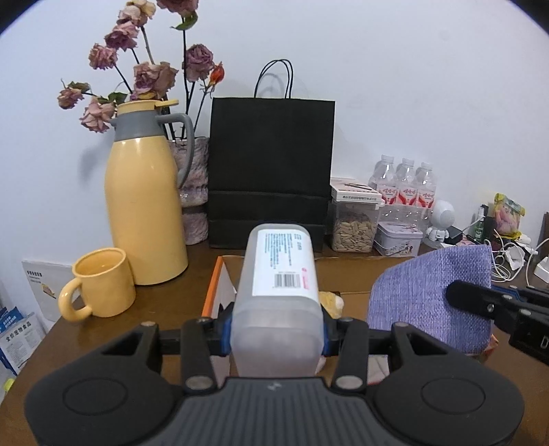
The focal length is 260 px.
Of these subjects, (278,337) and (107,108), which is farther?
(107,108)

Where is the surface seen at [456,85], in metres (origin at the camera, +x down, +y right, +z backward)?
(-0.469, 0.523, -0.481)

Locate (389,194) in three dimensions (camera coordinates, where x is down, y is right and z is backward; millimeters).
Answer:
(-131, 281, -576)

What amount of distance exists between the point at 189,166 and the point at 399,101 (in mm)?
539

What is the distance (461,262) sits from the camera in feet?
0.476

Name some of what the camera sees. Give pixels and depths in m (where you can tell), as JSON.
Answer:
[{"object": "yellow thermos jug", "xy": [144, 209], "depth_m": 0.361}, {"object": "yellow plush toy", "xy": [331, 302]}, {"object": "black paper bag", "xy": [270, 171], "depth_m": 0.501}, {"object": "orange cardboard box", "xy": [213, 292], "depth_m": 0.287}, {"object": "translucent white plastic bottle", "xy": [279, 274], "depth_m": 0.119}]

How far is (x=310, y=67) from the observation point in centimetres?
49.7

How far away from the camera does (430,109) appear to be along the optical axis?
0.524 m

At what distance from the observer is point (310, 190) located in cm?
51.0

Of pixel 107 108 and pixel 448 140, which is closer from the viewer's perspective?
pixel 107 108

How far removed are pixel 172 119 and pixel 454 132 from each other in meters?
0.717

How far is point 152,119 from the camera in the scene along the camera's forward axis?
336 mm

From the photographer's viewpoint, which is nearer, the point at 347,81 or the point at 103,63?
the point at 103,63

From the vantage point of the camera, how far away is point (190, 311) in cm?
35.8

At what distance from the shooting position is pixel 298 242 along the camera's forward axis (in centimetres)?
14.0

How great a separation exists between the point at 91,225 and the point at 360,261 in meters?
0.772

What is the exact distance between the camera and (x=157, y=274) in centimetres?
40.5

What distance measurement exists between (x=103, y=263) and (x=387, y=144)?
2.240ft
